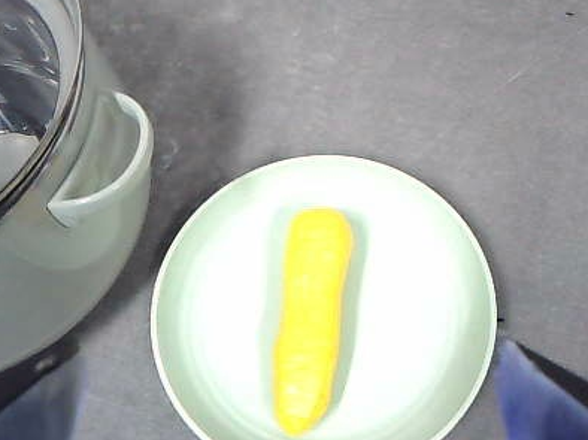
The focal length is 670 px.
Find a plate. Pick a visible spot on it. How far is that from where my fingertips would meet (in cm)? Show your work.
Where the fingertips would meet: pixel (290, 354), depth ≈ 13.4 cm
Plate: pixel (420, 319), depth ≈ 39.9 cm
Forward = object depth - fingertip depth = 39.9 - 13.4 = 26.5 cm
Right of the fingertips ≈ 7.7 cm
Down from the fingertips ≈ 3.1 cm
Distance = √(forward² + right² + down²) = √(26.5² + 7.7² + 3.1²) = 27.8 cm
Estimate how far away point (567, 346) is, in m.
0.389
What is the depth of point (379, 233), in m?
0.425
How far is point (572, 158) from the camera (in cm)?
44.2
